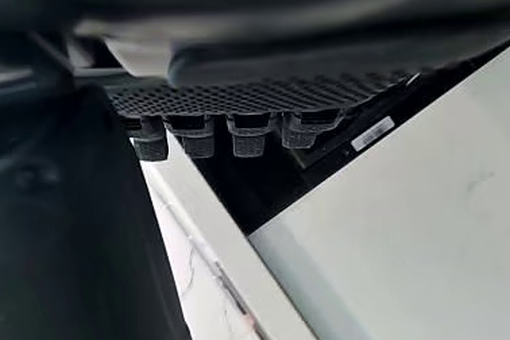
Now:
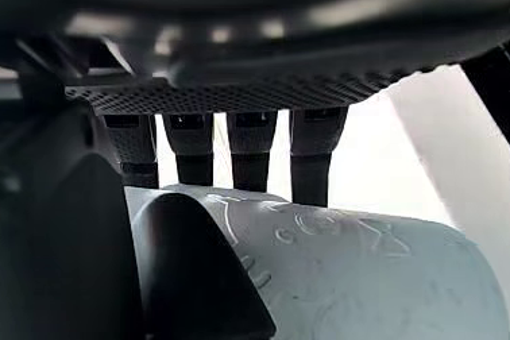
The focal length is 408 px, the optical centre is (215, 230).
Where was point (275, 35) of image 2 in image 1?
on the gripper
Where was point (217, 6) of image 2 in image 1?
on the gripper
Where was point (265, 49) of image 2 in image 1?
on the gripper
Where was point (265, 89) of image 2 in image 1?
on the gripper
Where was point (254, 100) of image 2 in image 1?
on the gripper
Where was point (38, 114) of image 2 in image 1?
on the gripper
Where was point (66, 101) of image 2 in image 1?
on the gripper
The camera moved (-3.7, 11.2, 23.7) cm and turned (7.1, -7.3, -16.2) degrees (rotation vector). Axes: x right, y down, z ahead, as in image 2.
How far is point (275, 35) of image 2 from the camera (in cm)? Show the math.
In image 1: it moves with the camera, so can't triangulate
Depth ≈ 4.7 cm
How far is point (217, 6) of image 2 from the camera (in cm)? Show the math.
In image 1: it moves with the camera, so can't triangulate
Depth ≈ 4.4 cm
